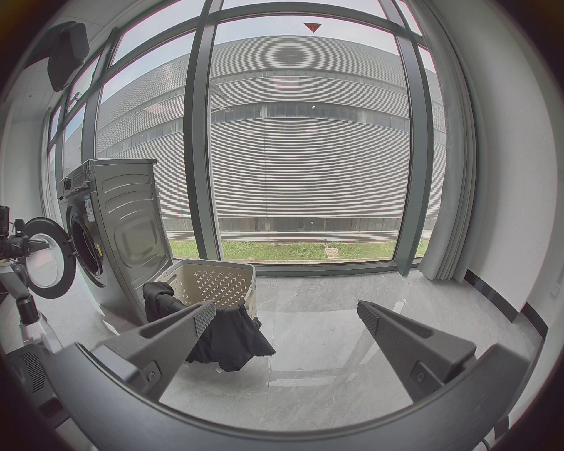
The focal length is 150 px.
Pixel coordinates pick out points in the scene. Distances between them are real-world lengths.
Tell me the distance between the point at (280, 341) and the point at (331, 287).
about 504 mm

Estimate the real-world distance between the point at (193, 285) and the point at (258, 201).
about 626 mm

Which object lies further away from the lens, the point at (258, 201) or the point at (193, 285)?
the point at (258, 201)

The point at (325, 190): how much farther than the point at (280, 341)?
about 355 mm

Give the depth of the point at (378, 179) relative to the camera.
about 919 mm

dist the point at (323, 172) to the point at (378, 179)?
about 401 mm

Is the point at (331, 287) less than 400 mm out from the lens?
no

